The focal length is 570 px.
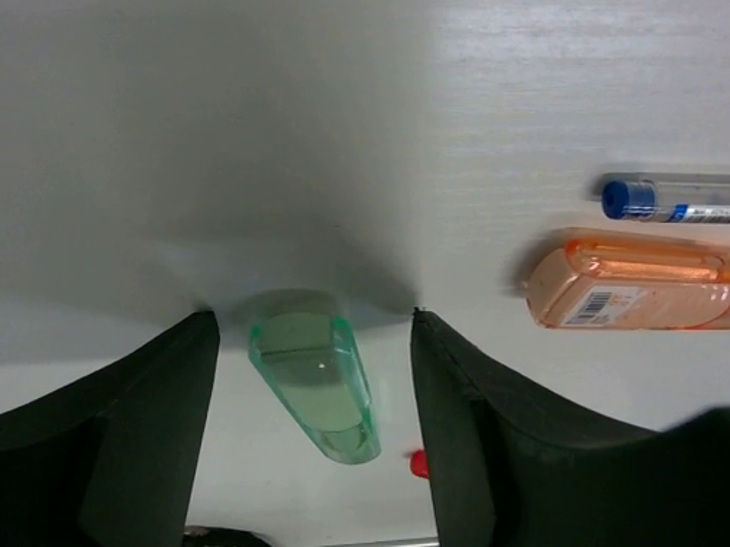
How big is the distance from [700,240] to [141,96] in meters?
0.131

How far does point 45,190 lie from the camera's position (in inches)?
4.13

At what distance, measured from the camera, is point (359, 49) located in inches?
3.62

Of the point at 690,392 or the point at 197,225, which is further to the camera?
the point at 690,392

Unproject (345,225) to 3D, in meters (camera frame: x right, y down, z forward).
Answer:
(-0.004, -0.011, 0.123)

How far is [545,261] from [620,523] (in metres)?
0.094

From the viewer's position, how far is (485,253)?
136 millimetres

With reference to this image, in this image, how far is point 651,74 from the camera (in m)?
0.103

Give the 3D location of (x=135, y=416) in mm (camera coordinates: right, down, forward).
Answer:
(-37, 23, 89)

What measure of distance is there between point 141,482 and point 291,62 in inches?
2.91

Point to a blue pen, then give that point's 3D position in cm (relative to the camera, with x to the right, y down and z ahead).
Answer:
(698,198), at (7.0, -1.6, 12.2)

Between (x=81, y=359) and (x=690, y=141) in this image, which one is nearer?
(x=690, y=141)

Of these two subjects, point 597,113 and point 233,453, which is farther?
point 233,453

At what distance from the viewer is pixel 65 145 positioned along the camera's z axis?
9.8 centimetres

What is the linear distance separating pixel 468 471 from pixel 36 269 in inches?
3.92

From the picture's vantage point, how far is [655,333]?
176 millimetres

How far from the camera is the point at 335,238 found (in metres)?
0.126

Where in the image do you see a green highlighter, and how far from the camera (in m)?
[315,387], 0.152 m

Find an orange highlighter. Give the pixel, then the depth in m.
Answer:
(655,281), 0.136 m

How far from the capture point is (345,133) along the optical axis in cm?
10.4
